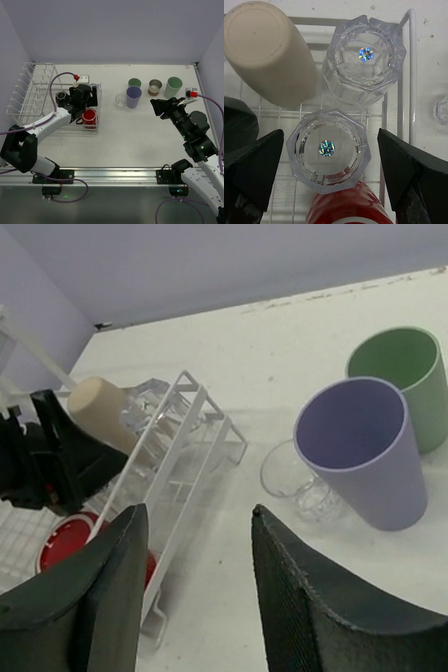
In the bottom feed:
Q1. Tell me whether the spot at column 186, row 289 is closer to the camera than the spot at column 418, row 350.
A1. no

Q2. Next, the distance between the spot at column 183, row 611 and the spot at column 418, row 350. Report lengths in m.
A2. about 0.336 m

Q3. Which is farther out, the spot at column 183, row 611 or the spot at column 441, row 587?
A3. the spot at column 183, row 611

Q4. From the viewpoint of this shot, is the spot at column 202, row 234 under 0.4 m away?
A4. no

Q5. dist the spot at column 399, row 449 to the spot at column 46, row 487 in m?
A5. about 0.281 m

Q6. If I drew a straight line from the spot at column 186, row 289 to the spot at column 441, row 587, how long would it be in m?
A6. about 0.630 m

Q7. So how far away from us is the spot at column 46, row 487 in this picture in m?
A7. about 0.412 m

